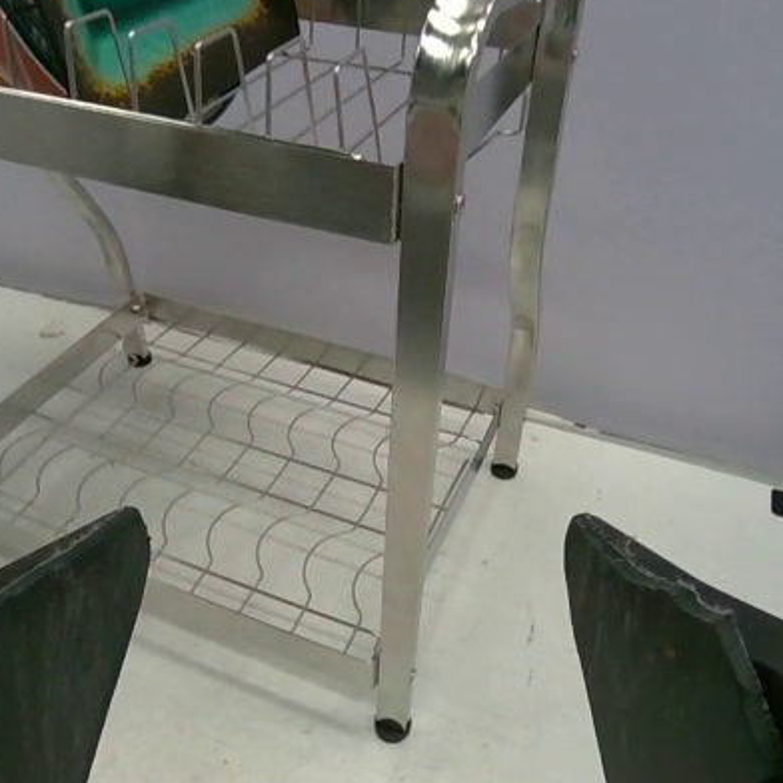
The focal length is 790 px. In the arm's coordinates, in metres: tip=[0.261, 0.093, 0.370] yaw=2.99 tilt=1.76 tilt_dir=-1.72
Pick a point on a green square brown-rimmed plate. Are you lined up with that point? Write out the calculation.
Green square brown-rimmed plate: pixel (178, 2)
Going straight down, the gripper lands: below the picture
Error right in the picture ≈ -0.095 m
Error up in the picture ≈ 0.317 m
Picture right, in the arm's axes = (cos(yaw), sin(yaw)) = (cos(2.99), sin(2.99)) = (-0.989, 0.151)
Picture up, in the arm's axes = (-sin(yaw), cos(yaw)) = (-0.151, -0.989)
Move = error right * picture right + error up * picture up = -0.095 * (-0.989, 0.151) + 0.317 * (-0.151, -0.989) = (0.046, -0.328) m
New position = tip + move = (0.261, 0.093) + (0.046, -0.328) = (0.307, -0.235) m
Distance to move = sqrt(0.046^2 + (-0.328)^2) = 0.331 m
Lined up (within 0.02 m)? 0.331 >= 0.02, so no
